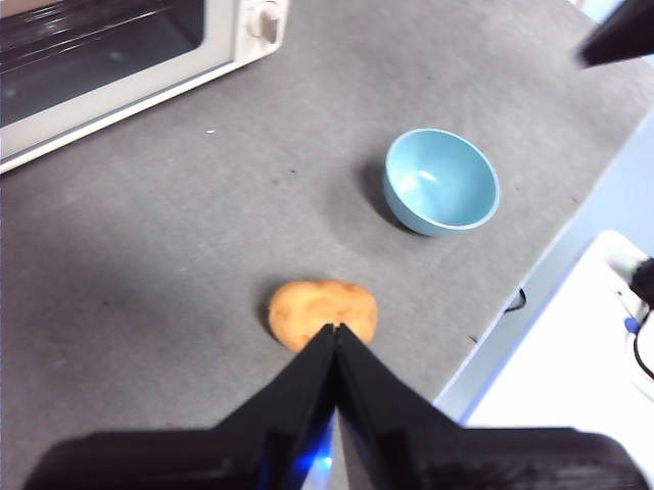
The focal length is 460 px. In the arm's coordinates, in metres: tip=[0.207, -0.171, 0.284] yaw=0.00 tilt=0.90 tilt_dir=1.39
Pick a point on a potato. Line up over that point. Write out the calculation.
Potato: at (322, 311)
Spot straight below the gripper: (260, 461)
Error right in the image ≈ 0.038 m
Error up in the image ≈ 0.105 m
Image right, in the arm's axes = (cos(yaw), sin(yaw)) = (cos(0.00), sin(0.00)) = (1.000, 0.000)
Image up, in the arm's axes = (-sin(yaw), cos(yaw)) = (0.000, 1.000)
Move = error right × image right + error up × image up = 0.038 × (1.000, 0.000) + 0.105 × (0.000, 1.000) = (0.038, 0.105) m
New position = tip + move = (0.207, -0.171) + (0.038, 0.105) = (0.245, -0.066) m
Length of the move = √(0.038² + 0.105²) = 0.112 m
Lined up before moving (within 0.02 m)? 0.112 ≥ 0.02, so no
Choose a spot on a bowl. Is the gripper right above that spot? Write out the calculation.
Bowl: at (440, 182)
Spot straight below the gripper: (260, 461)
Error right in the image ≈ 0.178 m
Error up in the image ≈ 0.285 m
Image right, in the arm's axes = (cos(yaw), sin(yaw)) = (cos(0.00), sin(0.00)) = (1.000, 0.000)
Image up, in the arm's axes = (-sin(yaw), cos(yaw)) = (0.000, 1.000)
Move = error right × image right + error up × image up = 0.178 × (1.000, 0.000) + 0.285 × (0.000, 1.000) = (0.178, 0.285) m
New position = tip + move = (0.207, -0.171) + (0.178, 0.285) = (0.385, 0.114) m
Length of the move = √(0.178² + 0.285²) = 0.336 m
Lined up (within 0.02 m)? 0.336 ≥ 0.02, so no
